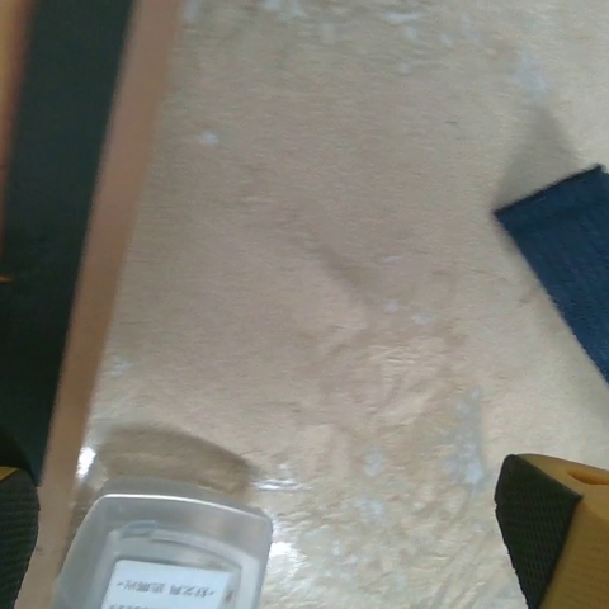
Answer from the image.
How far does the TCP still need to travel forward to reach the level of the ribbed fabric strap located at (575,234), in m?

Roughly 0.050 meters

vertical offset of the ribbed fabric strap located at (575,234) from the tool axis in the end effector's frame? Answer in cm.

Up 3.4 centimeters

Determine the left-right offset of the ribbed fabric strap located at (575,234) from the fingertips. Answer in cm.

Right 7.6 centimeters

